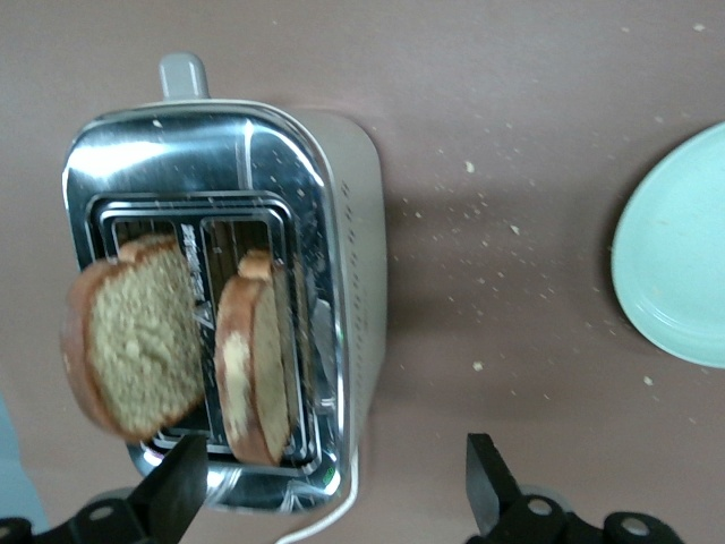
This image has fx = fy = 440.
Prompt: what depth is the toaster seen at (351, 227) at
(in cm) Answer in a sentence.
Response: Measured from the camera, the toaster seen at (351, 227) is 24.6cm away.

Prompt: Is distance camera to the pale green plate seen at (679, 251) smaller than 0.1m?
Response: No

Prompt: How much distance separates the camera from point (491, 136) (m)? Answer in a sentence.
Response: Relative to the camera, point (491, 136) sits at a depth of 0.350m.

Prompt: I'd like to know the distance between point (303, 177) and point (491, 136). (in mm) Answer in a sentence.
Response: Measured in 3D, the distance from point (303, 177) to point (491, 136) is 206mm.

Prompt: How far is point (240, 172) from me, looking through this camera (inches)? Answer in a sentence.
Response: Relative to the camera, point (240, 172) sits at a depth of 8.1in.

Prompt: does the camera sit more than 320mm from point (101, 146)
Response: No

